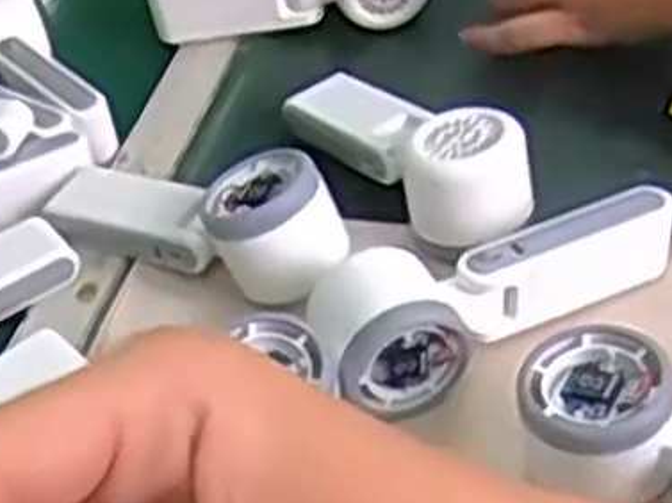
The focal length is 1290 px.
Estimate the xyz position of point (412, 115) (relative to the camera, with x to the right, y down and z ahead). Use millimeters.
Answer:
(38, -68, 660)

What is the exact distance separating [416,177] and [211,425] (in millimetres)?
418

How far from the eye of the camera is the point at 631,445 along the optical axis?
484 mm

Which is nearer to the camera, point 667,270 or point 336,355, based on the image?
point 336,355

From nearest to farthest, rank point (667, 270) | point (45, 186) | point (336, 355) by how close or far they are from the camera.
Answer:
point (336, 355), point (667, 270), point (45, 186)

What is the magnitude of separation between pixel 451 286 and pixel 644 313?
0.289ft

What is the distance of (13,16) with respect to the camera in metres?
0.78

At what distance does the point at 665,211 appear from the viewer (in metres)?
0.59

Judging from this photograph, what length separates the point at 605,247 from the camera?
1.918 ft

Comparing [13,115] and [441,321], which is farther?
[13,115]

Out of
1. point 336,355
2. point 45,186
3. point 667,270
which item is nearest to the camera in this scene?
point 336,355

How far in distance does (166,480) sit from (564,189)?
1.684ft

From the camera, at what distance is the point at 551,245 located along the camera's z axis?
571 mm

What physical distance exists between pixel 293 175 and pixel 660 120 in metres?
0.20

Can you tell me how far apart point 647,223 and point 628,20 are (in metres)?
0.14

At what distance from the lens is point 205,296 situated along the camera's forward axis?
2.102ft

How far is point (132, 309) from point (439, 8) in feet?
0.99

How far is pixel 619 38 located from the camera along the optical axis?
68.5cm

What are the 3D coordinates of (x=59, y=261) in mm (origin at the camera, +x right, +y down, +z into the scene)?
(-136, 5, 631)

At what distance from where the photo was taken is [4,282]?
0.62m

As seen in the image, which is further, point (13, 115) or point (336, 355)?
point (13, 115)

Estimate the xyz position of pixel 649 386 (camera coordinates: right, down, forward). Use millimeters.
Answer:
(118, 51, 493)

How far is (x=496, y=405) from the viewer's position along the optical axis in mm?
570
